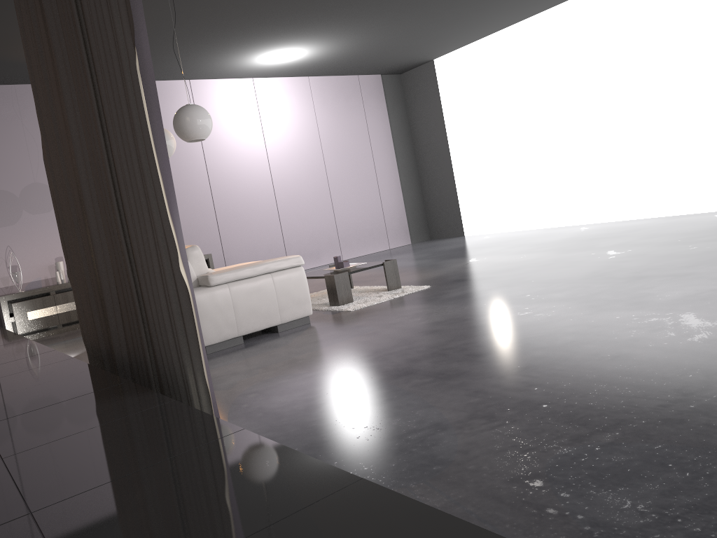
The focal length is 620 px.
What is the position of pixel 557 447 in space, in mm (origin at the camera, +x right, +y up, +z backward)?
(588, -618, -1836)

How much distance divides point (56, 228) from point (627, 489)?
24.7ft

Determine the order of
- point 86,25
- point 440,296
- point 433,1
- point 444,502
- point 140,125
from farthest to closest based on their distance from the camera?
point 433,1
point 440,296
point 86,25
point 140,125
point 444,502

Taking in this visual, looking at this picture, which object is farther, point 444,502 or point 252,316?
point 252,316

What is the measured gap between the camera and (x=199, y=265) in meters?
4.51

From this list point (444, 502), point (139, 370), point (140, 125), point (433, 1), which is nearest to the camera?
point (444, 502)

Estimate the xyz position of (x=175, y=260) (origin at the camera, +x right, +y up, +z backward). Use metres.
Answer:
(-0.65, -0.08, -2.19)

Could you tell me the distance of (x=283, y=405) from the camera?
2.75 metres

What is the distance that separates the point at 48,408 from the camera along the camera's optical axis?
2224 millimetres

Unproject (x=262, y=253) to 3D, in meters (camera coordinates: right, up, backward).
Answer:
(-1.42, -0.23, -9.22)

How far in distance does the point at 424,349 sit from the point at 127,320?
1.50 m

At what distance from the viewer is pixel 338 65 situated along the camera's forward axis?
9.52 m

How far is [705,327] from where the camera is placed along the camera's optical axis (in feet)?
9.05

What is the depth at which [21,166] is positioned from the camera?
742 cm

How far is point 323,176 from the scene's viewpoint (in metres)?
9.93

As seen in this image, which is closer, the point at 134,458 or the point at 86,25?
the point at 134,458

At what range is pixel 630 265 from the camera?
470 cm

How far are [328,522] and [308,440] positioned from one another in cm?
128

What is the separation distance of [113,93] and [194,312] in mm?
940

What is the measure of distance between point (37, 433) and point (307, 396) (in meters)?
1.20

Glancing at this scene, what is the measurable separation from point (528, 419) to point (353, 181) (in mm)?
8372

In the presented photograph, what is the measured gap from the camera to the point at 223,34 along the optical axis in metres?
7.01
